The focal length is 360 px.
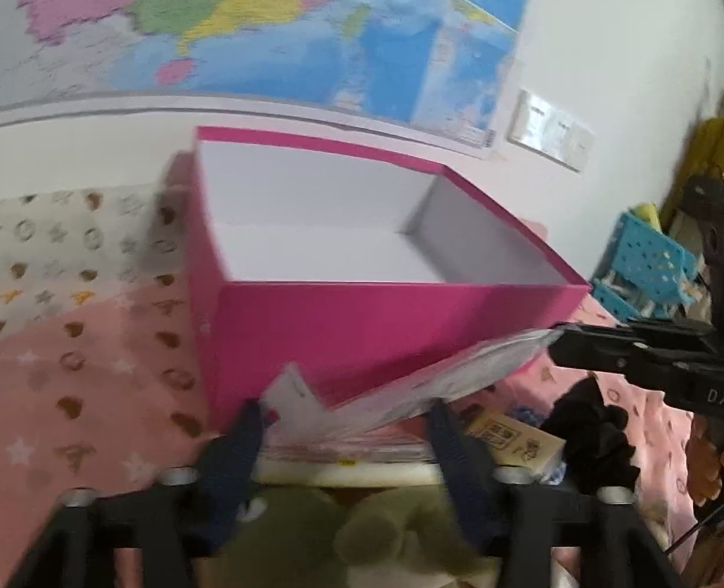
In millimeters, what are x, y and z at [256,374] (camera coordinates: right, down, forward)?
(-49, 37, 161)

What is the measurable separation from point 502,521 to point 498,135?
530mm

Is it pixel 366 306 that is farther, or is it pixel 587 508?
pixel 366 306

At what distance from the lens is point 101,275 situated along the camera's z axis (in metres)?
0.270

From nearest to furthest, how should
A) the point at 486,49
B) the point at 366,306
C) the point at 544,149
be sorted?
the point at 366,306 < the point at 486,49 < the point at 544,149

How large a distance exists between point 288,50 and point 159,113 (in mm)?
141

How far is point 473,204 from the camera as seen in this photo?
386mm

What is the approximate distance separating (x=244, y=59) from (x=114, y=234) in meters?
0.210

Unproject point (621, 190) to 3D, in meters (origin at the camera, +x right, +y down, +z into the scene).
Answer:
(0.659, -0.270, 0.722)

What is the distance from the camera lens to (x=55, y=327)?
0.665 feet

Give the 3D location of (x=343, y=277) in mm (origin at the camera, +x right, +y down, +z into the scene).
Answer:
(-17, -16, 348)

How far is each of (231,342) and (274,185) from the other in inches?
9.61

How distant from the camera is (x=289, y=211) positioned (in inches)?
14.73

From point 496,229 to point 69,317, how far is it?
40.6 cm

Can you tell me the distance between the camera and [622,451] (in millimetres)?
189

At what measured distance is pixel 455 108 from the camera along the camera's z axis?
1.379 feet

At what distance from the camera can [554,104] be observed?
0.477 meters

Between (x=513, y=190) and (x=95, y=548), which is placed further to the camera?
(x=513, y=190)

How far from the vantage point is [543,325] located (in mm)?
257

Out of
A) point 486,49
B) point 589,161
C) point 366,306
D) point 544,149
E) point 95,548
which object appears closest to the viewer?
point 95,548

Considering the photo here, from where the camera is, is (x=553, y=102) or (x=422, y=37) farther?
(x=553, y=102)

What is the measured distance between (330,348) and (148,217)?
0.839ft

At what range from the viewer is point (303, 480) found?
0.434 feet
